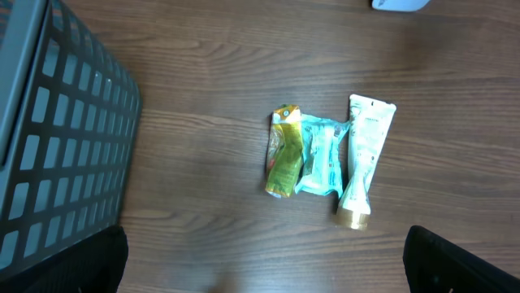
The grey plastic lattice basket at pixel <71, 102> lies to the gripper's left.
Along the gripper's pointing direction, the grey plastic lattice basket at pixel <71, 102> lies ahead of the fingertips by 152 mm.
